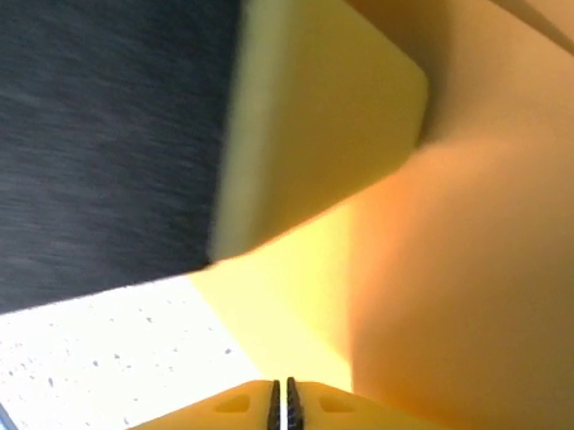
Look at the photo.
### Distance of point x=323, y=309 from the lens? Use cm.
about 10.5cm

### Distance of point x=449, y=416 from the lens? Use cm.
about 9.1cm

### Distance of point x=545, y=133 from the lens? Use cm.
about 7.1cm

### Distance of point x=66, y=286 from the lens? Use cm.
about 5.7cm

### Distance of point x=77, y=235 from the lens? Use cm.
about 5.4cm

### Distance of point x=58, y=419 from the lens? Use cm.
about 21.4cm

